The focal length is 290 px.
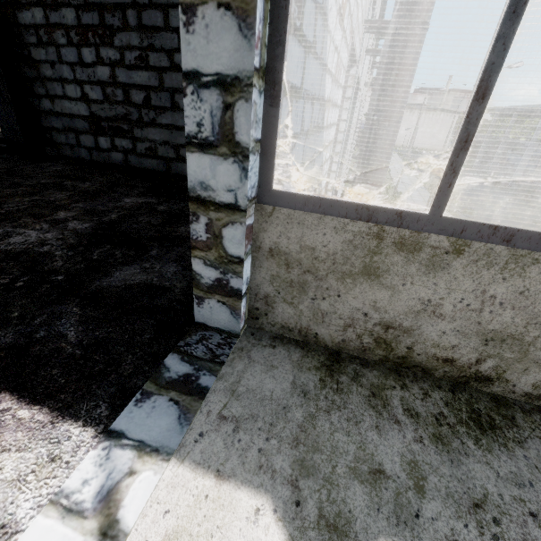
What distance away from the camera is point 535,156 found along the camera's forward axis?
35038 millimetres

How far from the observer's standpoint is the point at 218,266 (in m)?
1.51

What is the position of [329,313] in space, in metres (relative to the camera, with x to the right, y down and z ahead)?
(0.32, 0.24, 1.59)

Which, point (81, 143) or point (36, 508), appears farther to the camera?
point (81, 143)

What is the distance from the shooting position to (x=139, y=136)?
483 cm

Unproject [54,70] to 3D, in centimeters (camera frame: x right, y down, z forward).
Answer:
(-362, -336, 470)

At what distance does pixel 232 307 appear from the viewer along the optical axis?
1620 millimetres

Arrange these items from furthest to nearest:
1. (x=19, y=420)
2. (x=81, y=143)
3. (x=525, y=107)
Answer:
(x=525, y=107) > (x=81, y=143) > (x=19, y=420)

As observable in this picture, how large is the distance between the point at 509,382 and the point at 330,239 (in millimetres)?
1171

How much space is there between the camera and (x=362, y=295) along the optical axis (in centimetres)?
149

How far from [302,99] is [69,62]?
491 cm

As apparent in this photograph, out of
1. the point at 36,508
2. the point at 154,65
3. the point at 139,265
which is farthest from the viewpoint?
the point at 154,65

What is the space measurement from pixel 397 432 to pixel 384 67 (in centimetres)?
1136

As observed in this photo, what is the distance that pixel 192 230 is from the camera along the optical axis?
1.45 meters

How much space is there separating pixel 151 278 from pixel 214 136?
1.31 metres

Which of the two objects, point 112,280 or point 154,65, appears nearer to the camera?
point 112,280

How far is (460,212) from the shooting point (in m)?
22.2

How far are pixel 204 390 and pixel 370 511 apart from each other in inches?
31.6

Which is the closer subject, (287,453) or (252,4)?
(252,4)

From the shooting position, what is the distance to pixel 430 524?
101 cm

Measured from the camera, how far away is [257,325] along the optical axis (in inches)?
70.1

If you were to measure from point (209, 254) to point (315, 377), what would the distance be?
2.79 ft

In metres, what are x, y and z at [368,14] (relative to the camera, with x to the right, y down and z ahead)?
(2.39, -6.23, 6.98)
